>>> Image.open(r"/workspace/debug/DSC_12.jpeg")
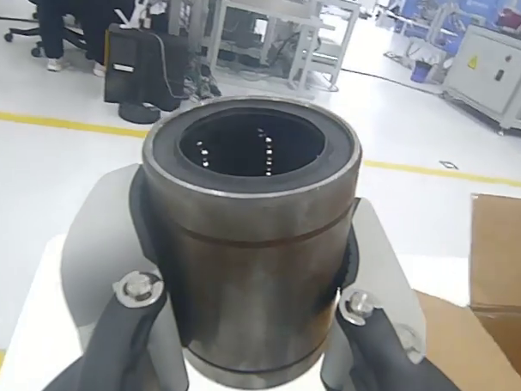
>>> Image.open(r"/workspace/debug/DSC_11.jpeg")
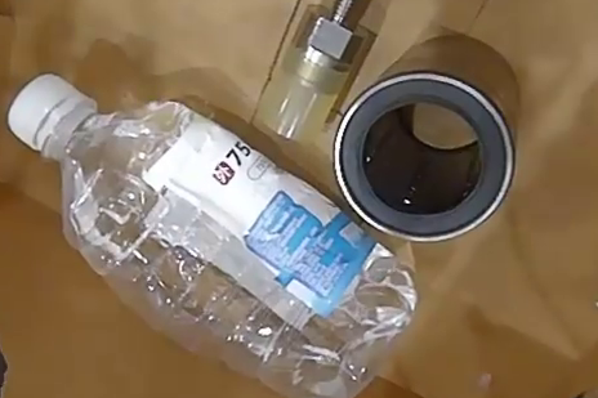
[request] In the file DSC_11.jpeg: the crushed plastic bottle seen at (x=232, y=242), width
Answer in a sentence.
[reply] Width-wise, the crushed plastic bottle seen at (x=232, y=242) comes in at 0.083 metres.
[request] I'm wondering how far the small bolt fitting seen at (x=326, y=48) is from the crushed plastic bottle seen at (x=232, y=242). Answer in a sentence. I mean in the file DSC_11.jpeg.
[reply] The crushed plastic bottle seen at (x=232, y=242) and the small bolt fitting seen at (x=326, y=48) sit about 0.084 metres from each other.
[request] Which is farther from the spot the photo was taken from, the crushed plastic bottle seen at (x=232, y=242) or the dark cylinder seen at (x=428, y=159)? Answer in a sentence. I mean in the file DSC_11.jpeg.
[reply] Of the crushed plastic bottle seen at (x=232, y=242) and the dark cylinder seen at (x=428, y=159), the one sitting further away is the crushed plastic bottle.
